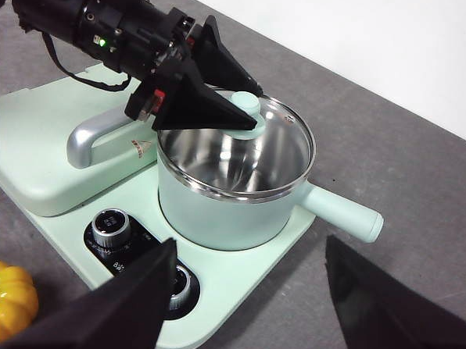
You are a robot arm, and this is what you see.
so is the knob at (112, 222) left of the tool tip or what Yes.
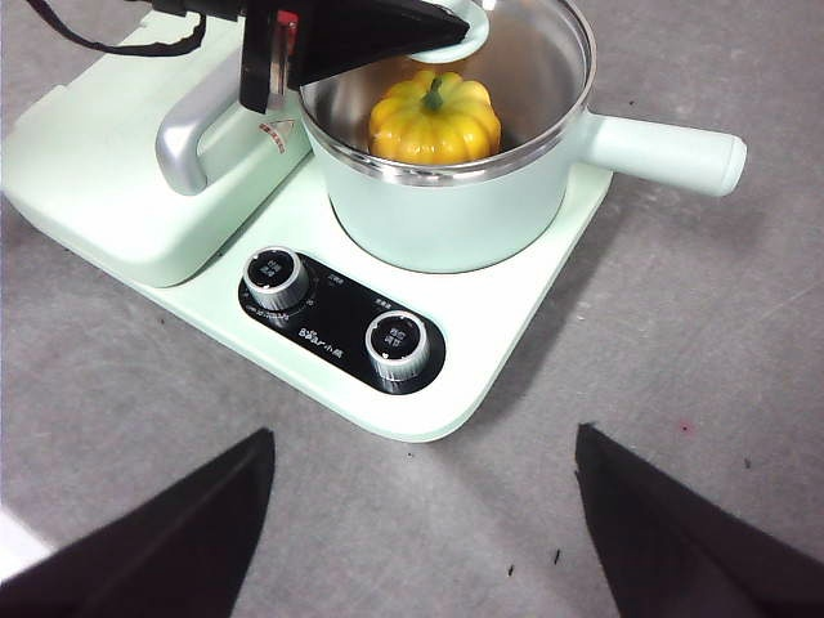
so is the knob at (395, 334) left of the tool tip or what Yes.
